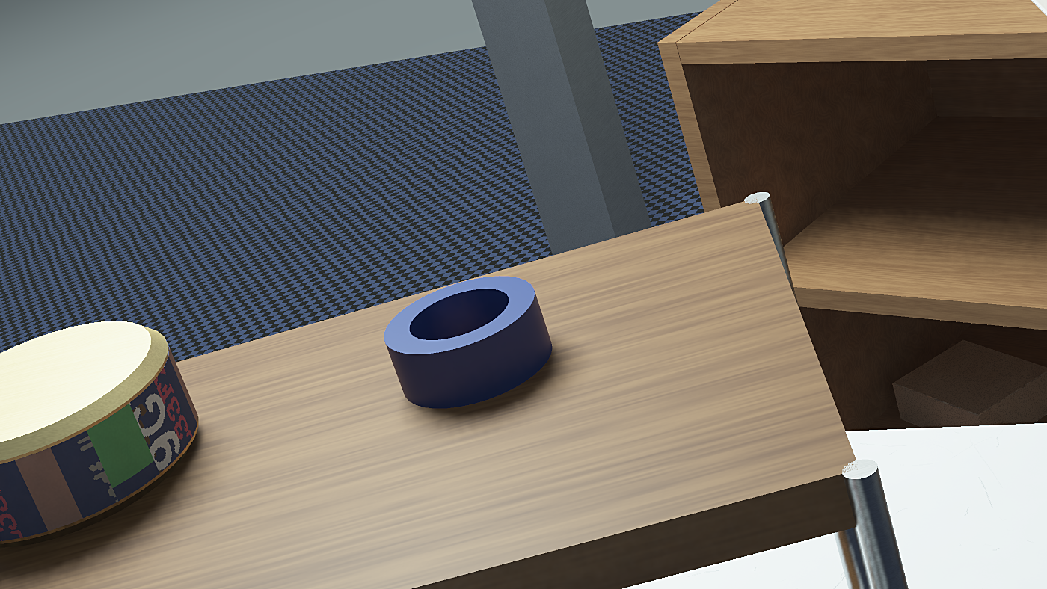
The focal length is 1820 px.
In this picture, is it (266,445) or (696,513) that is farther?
(266,445)

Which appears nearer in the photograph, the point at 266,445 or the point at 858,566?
the point at 266,445

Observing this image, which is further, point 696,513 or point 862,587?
point 862,587

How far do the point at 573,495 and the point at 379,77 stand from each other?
4.898m

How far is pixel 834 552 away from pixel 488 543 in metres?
0.415

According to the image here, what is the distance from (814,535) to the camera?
1.497 feet

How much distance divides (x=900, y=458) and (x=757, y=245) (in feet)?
1.161

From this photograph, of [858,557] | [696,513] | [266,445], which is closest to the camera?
[696,513]

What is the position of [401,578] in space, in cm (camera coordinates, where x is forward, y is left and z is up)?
(46.6, 3.1, -7.3)

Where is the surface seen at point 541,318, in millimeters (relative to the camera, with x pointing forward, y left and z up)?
(556, -5, -7)

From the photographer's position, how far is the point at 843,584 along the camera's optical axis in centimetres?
82.7

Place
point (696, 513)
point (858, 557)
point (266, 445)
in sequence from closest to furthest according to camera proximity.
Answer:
1. point (696, 513)
2. point (266, 445)
3. point (858, 557)

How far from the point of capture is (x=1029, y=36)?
3.729 ft

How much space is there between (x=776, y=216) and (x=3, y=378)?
0.937m

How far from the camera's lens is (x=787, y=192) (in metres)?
1.444

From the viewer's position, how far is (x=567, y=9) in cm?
310.8

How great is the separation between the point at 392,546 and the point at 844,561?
25.0 centimetres

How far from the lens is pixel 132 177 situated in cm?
513.2

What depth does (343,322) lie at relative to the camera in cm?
62.9

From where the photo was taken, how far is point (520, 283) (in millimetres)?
565

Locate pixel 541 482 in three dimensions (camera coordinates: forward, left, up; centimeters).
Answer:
(48.9, -0.5, -5.1)

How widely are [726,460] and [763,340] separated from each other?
0.210 ft

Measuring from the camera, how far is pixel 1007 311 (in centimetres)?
125.5
